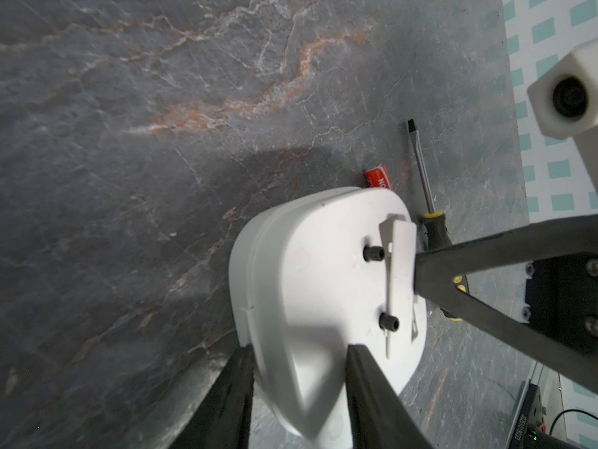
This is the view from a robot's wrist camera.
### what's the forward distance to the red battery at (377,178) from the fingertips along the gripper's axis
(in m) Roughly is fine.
0.10 m

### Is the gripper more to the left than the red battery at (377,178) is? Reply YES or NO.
YES

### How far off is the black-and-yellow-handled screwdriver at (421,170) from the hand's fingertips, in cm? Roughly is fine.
18 cm

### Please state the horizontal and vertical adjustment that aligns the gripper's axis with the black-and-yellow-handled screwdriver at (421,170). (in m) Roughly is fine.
0.10 m right, then 0.02 m up

